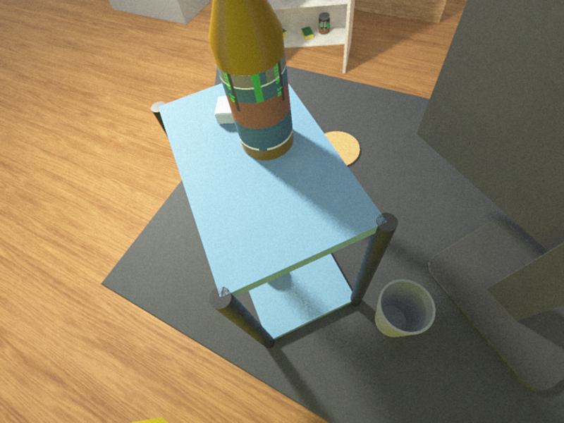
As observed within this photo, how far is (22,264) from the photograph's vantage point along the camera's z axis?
4.504 feet

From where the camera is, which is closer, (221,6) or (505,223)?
(221,6)

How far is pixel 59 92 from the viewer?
1986 mm

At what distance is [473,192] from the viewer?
57.5cm

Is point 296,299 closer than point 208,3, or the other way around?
point 296,299

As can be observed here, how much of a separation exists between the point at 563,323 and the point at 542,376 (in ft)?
0.284

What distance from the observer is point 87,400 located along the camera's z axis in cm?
107.3

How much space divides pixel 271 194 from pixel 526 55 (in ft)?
0.923

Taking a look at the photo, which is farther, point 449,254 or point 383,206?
point 383,206

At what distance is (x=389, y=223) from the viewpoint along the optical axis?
262 mm

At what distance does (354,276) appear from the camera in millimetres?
520

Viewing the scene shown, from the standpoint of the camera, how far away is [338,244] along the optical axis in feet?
0.846

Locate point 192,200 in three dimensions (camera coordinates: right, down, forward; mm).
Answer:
(-86, -10, 295)

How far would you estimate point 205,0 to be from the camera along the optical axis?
7.554ft

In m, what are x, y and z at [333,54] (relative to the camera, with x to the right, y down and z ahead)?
(0.316, -0.956, 1.879)

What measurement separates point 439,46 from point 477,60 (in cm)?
181.2

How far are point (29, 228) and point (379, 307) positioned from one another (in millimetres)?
1710

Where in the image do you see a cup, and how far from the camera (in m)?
(404, 309), 0.470 m
